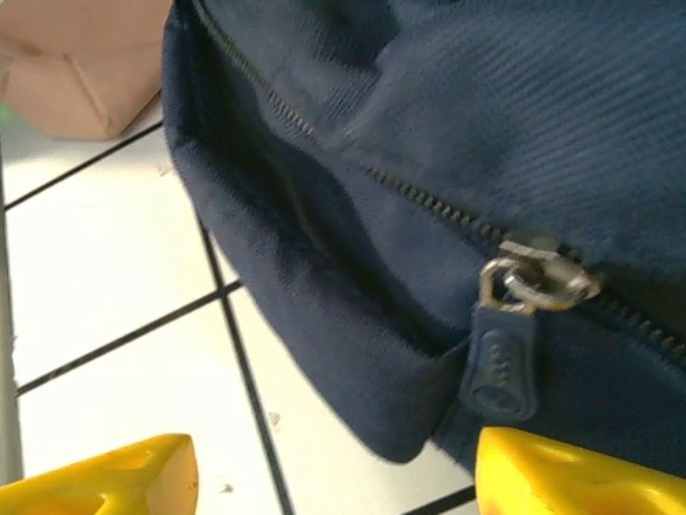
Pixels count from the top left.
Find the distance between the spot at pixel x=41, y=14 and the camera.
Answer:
Maybe 27.6 cm.
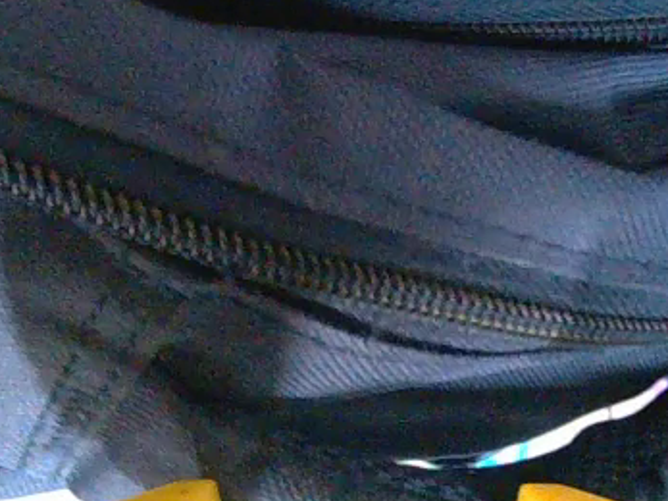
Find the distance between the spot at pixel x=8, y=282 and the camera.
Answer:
Maybe 8.6 cm.
